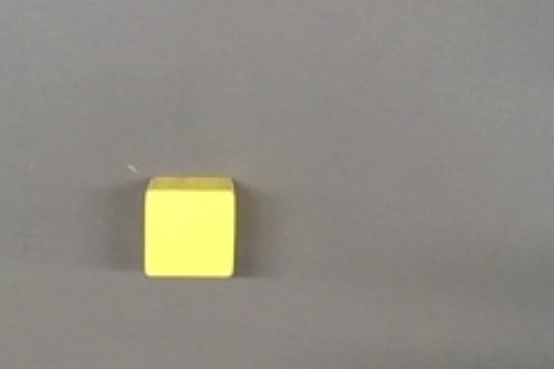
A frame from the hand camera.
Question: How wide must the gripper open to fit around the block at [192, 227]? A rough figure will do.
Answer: It measures about 5 cm.

